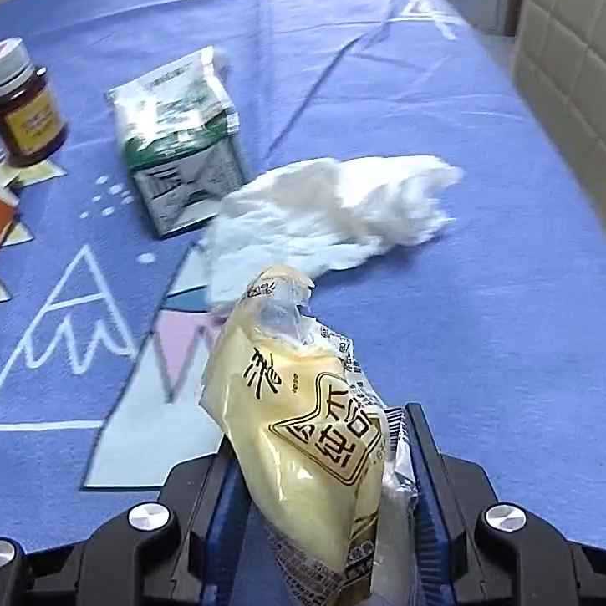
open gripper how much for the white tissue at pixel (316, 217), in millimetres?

approximately 41 millimetres

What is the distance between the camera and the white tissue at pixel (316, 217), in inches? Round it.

approximately 7 inches

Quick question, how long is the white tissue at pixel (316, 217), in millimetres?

approximately 97 millimetres

